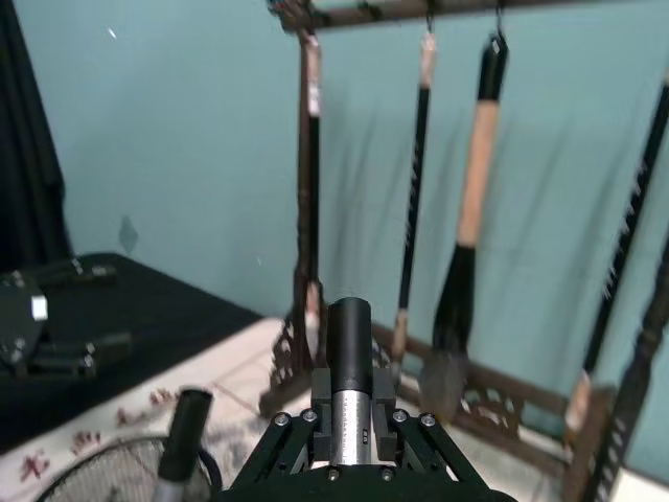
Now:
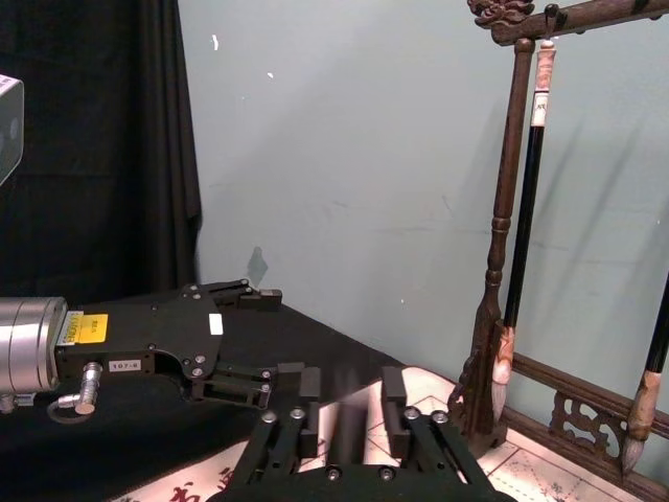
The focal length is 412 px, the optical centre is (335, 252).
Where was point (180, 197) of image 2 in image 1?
[33, 165]
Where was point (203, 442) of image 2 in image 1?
[56, 413]
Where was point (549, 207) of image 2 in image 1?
[364, 172]
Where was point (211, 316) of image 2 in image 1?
[35, 301]
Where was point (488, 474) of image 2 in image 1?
hidden
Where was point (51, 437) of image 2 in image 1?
out of view
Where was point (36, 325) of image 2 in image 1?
out of view
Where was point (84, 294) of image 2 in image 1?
out of view
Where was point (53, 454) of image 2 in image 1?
out of view
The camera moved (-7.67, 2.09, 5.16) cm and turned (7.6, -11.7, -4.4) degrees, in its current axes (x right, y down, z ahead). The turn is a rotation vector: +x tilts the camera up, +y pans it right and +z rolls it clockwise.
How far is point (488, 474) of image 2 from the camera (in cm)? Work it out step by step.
Same point in image 1: hidden, so can't triangulate
Estimated depth ≈ 32.8 cm
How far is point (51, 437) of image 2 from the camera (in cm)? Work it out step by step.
Same point in image 1: out of view, so can't triangulate
Estimated depth ≈ 33.4 cm
